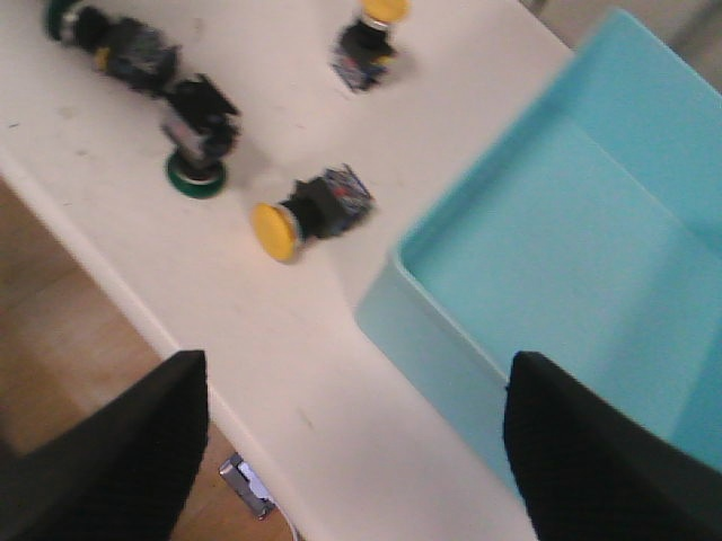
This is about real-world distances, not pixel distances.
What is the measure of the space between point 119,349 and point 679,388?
89.0cm

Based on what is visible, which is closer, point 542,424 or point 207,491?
point 542,424

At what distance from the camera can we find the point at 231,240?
360mm

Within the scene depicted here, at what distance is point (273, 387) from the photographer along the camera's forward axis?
1.083 ft

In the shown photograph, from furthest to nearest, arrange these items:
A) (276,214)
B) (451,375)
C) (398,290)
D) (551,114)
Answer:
1. (551,114)
2. (276,214)
3. (451,375)
4. (398,290)

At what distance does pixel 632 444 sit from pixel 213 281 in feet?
0.974

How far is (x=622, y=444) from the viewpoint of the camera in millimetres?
80

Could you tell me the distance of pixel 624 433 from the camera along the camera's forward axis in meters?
0.083

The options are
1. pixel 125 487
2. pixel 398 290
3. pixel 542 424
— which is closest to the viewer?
pixel 125 487

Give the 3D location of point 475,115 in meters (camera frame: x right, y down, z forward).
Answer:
(0.096, -0.124, 0.480)

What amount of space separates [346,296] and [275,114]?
0.495 ft

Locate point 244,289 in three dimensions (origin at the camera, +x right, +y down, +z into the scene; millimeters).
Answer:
(-76, 19, 349)

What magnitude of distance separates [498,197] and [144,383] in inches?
14.84

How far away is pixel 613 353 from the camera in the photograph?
0.413 metres

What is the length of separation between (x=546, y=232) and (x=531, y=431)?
35.9cm

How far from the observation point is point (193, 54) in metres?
0.412

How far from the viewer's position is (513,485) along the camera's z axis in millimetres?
337

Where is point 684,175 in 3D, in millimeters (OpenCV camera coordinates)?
(267, -70, 467)

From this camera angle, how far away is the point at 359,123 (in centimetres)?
43.6

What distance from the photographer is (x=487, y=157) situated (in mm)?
319

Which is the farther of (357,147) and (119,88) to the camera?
(357,147)

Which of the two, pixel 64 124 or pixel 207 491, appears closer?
pixel 64 124

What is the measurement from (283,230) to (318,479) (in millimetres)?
147
